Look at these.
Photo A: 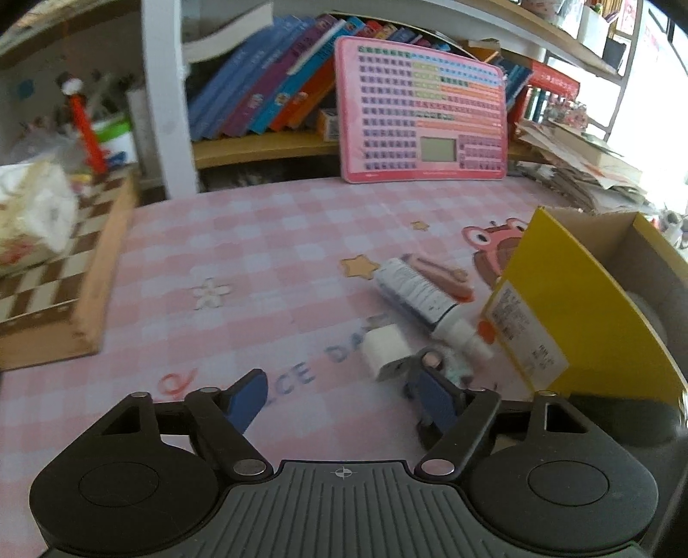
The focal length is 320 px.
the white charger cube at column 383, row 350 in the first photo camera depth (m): 0.213
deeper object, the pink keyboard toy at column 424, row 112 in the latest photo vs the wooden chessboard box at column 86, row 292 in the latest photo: pink keyboard toy
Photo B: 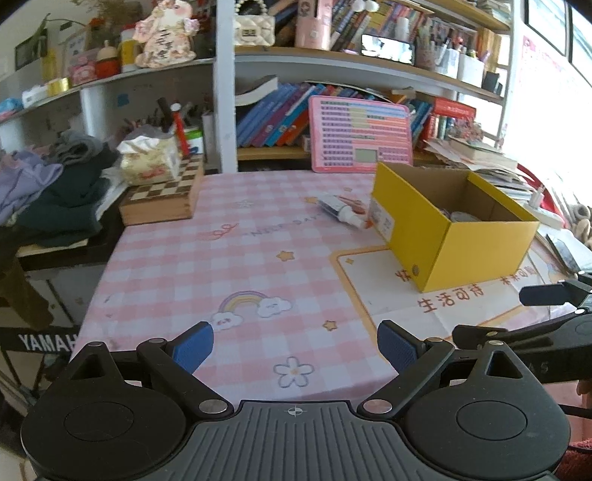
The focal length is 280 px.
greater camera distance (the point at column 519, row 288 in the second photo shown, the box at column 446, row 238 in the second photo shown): point at column 519, row 288 in the second photo shown
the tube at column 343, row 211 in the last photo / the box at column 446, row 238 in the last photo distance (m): 0.219
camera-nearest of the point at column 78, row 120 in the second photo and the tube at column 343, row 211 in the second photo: tube at column 343, row 211 in the second photo
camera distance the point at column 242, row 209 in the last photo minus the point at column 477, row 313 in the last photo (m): 0.212
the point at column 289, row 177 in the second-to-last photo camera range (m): 0.437
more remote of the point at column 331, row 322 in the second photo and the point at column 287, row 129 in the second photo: point at column 287, row 129 in the second photo
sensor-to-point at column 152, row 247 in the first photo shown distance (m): 0.299
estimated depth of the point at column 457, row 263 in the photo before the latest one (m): 0.326
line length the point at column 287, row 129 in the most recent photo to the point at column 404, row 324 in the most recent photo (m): 0.629
